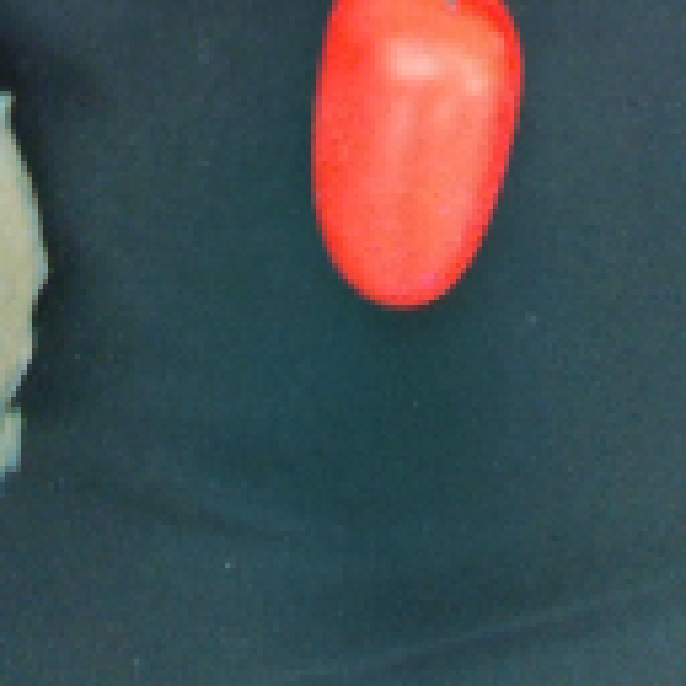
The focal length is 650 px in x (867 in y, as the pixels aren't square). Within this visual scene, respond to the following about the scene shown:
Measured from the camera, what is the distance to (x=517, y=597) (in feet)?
0.797

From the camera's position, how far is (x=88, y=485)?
224 mm

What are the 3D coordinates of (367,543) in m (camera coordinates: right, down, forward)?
(0.009, 0.052, 0.234)

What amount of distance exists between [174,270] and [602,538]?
0.162 metres

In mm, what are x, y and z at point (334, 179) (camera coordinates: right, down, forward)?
(-2, -30, 155)

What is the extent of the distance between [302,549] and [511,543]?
7.5 cm

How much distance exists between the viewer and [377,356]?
20.7cm

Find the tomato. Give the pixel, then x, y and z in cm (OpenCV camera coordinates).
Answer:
[415, 147], at (1.6, -3.4, 14.5)

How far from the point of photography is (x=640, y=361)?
0.682ft

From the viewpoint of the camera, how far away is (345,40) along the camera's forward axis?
14.6cm

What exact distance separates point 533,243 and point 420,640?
12.4 centimetres

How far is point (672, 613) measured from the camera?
0.803ft

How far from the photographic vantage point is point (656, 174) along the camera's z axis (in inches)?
7.36

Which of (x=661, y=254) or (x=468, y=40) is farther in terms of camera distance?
(x=661, y=254)

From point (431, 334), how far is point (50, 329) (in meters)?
0.118

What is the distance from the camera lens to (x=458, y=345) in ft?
0.676

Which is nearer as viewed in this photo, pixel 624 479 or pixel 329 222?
pixel 329 222
